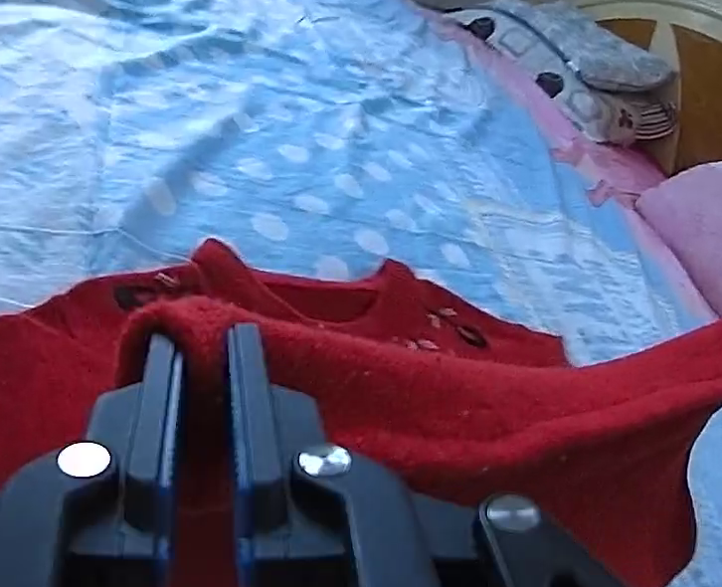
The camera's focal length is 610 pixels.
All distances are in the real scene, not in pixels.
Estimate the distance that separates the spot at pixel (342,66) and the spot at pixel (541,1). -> About 123.8 cm.
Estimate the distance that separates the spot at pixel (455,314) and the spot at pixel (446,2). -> About 205.1 cm.
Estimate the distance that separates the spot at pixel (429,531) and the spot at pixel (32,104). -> About 43.5 cm.
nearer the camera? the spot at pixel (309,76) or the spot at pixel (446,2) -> The spot at pixel (309,76).
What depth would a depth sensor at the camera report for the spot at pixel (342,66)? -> About 77.4 cm.
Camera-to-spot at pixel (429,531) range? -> About 8.3 cm.
